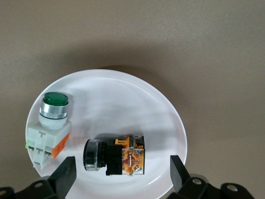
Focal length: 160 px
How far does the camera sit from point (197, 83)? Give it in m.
0.175 meters
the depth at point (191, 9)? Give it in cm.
15.4 centimeters
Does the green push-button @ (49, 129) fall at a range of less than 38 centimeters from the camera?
yes
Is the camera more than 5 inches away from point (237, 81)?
yes
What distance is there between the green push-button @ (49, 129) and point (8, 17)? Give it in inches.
4.9 inches
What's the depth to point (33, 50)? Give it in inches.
6.9 inches
